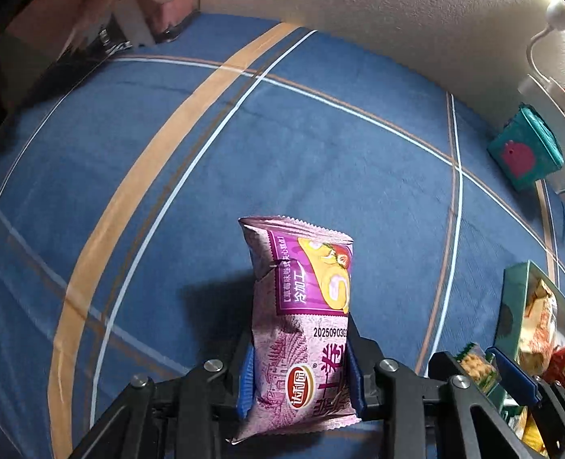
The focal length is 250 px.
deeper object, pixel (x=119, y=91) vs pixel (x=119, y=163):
Pixel (x=119, y=91)
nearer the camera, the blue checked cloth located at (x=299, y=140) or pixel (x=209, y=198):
Pixel (x=209, y=198)
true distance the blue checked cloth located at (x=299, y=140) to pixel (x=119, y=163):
13.7cm
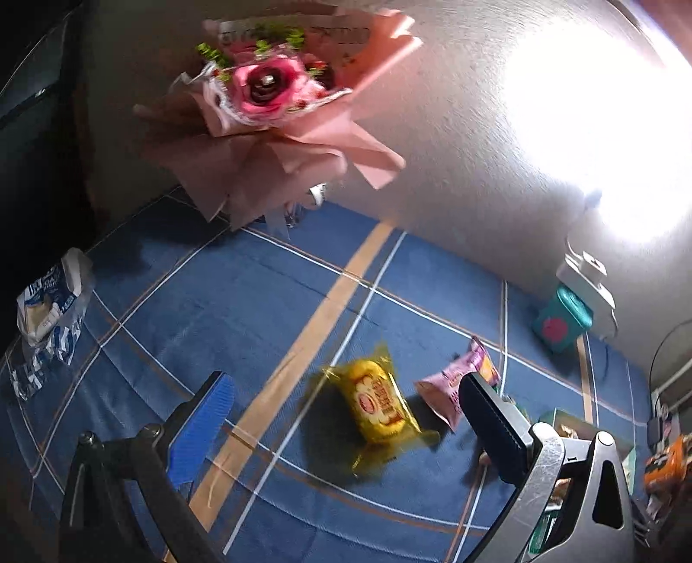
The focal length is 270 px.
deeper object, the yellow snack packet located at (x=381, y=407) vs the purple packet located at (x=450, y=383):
The purple packet
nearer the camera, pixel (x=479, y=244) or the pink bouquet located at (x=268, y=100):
The pink bouquet located at (x=268, y=100)
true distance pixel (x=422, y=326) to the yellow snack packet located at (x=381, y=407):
14.2cm
